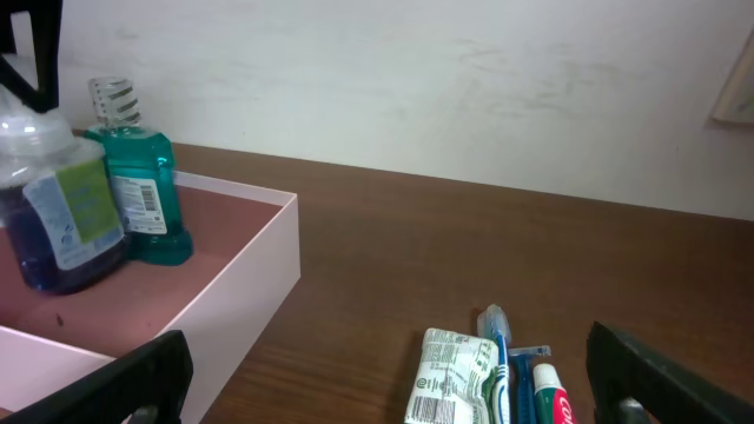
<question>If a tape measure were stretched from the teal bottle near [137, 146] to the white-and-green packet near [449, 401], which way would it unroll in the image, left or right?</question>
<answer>right</answer>
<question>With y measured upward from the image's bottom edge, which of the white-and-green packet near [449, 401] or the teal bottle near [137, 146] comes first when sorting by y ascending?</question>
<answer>the white-and-green packet</answer>
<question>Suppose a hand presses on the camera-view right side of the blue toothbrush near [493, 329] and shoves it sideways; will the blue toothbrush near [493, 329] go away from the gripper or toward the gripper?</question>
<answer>toward the gripper</answer>
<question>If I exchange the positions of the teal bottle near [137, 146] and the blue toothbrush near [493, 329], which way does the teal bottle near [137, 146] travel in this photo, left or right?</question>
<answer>right</answer>
